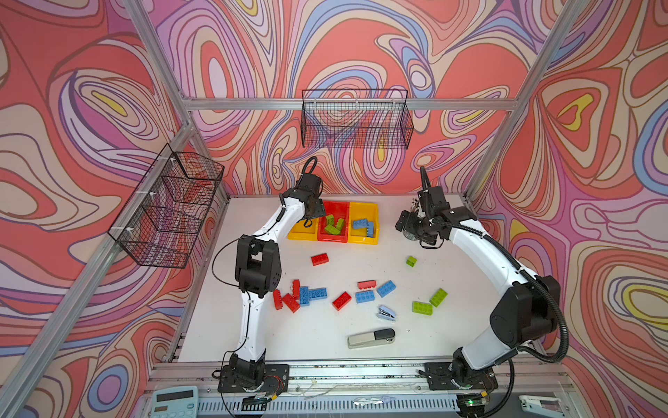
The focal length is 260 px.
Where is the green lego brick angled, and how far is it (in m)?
(440, 295), 0.895 m
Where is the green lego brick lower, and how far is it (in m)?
(424, 309), 0.867 m
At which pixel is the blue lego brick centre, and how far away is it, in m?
(365, 296), 0.902 m
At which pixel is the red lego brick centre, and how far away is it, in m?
(343, 299), 0.893 m
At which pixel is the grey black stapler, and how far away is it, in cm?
(386, 335), 78.0 cm
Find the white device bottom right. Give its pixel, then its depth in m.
(536, 405), 0.684 m
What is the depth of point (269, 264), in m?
0.570
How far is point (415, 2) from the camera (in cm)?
75.0
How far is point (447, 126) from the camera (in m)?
1.038
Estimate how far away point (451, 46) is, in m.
0.825
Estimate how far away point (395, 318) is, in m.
0.859
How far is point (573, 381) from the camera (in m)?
0.737
